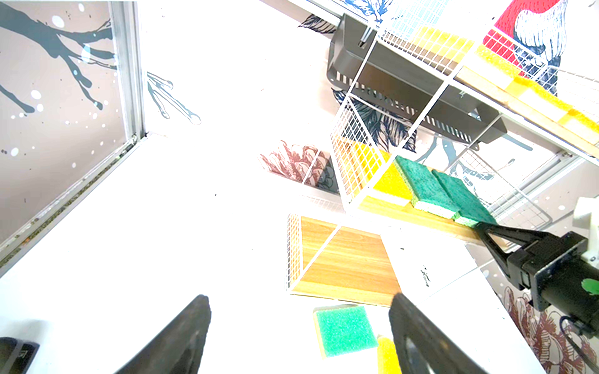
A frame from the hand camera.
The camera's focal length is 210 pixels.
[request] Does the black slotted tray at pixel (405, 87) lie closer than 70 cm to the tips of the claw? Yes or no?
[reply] Yes.
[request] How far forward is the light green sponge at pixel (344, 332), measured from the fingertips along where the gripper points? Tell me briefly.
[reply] 17.0 cm.
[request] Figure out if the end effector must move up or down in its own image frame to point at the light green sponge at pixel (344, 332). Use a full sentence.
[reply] It has to go down to point at the light green sponge at pixel (344, 332).
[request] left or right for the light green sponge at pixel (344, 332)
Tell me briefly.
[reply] The light green sponge at pixel (344, 332)? right.
